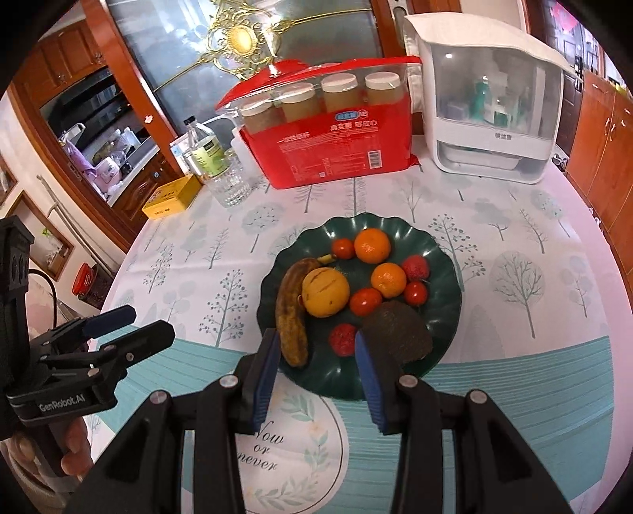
Please report the distance between the lens and the spot at x=313, y=203. In cm, please. Number only.
Answer:
41.1
So which is further, the white dispenser box at pixel x=495, y=115 or the dark avocado at pixel x=400, y=328?
Answer:
white dispenser box
Relative to the camera, is the browned banana at pixel x=291, y=312 farther off than the yellow tin at pixel x=170, y=198? Reply YES or NO.
Answer:
NO
what is distance between the yellow round fruit at pixel x=325, y=292 and the dark avocado at pixel x=400, y=328
In cm, please. Number only.
Answer:
8.3
Tell me how far into the scene the yellow round fruit at pixel x=325, y=292 sits, measured from the camera. In cm, please. Number only.
Answer:
24.5
